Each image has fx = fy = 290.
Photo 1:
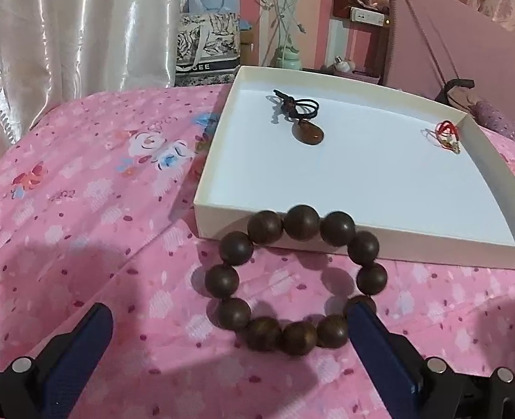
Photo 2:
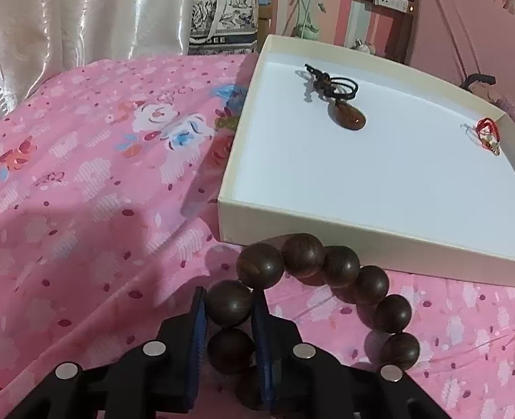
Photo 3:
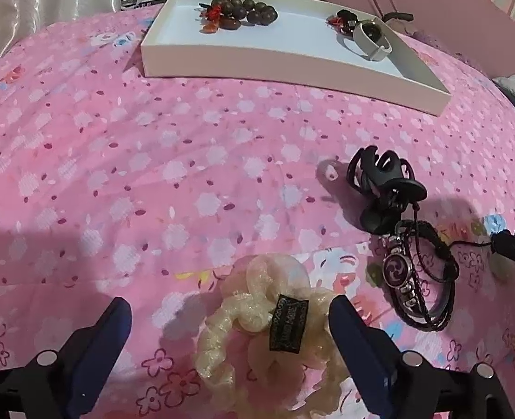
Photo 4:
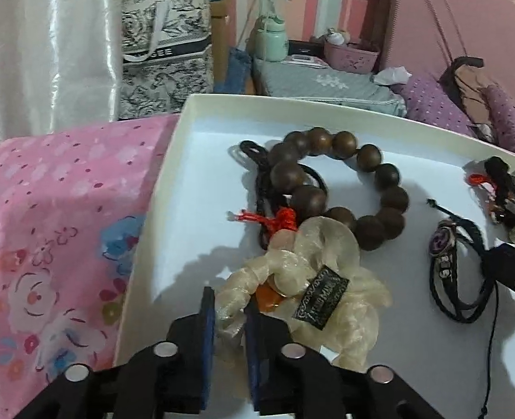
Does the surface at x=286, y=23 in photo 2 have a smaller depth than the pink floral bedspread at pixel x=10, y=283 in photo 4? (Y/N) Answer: N
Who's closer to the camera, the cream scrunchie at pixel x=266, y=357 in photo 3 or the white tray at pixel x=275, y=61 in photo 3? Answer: cream scrunchie
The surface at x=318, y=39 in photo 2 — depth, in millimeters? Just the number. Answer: 984
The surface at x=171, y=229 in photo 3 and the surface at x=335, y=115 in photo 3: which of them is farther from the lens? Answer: surface at x=335, y=115 in photo 3
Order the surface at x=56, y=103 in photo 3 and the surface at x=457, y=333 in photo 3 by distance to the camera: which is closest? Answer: surface at x=457, y=333 in photo 3
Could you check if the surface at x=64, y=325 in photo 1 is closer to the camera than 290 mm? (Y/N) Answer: Y
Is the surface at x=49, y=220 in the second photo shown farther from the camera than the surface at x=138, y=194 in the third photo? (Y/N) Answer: N
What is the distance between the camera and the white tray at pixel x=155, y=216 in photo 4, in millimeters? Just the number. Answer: 128
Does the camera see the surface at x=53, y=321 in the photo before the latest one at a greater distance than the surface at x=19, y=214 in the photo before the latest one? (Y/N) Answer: N
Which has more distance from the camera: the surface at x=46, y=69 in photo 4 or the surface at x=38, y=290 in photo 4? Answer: surface at x=46, y=69 in photo 4
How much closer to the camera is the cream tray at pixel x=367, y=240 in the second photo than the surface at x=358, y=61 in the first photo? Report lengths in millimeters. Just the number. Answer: 991
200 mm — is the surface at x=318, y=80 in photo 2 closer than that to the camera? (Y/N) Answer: N
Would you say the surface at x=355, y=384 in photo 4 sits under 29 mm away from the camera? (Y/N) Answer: N
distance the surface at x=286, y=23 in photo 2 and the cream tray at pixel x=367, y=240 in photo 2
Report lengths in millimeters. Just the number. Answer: 1148
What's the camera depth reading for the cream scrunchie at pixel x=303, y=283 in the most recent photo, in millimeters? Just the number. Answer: 121
